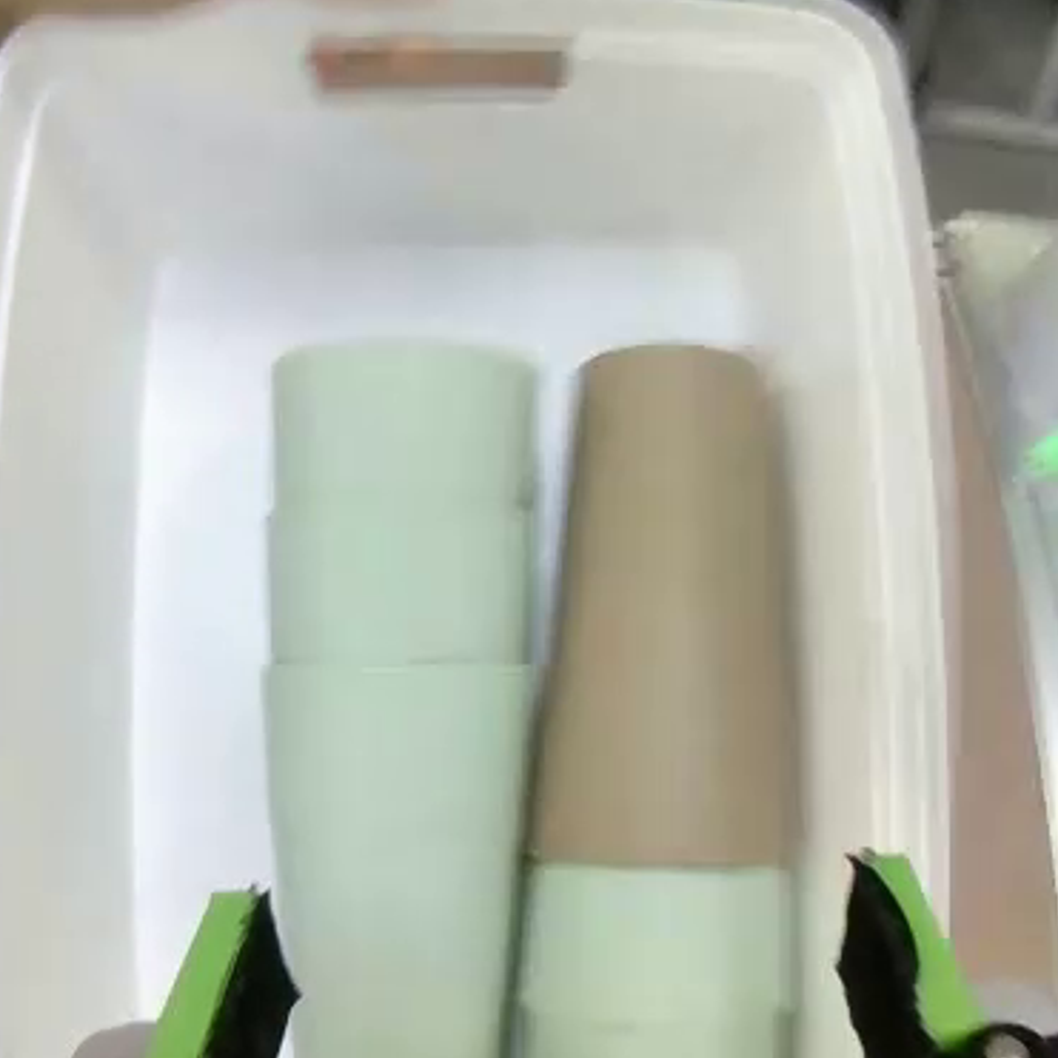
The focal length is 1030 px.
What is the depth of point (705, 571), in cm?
28.3
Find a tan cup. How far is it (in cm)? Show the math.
Position in the image: (671, 680)
Endpoints: (662, 866), (670, 347)
Size in pixels = √((670 - 662)² + (866 - 347)²) = 519 px
Actual size ≈ 14.9 cm
Distance = focal length × actual size / size in pixels = 1030 × 14.9 / 519 = 29.6 cm
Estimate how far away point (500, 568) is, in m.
0.28
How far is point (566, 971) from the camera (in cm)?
27.3
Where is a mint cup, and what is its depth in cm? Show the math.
Position in the image: (375, 580)
Endpoints: (400, 503), (400, 663)
Size in pixels = 663 - 503 = 160 px
Actual size ≈ 4.2 cm
Distance = focal length × actual size / size in pixels = 1030 × 4.2 / 160 = 27.0 cm
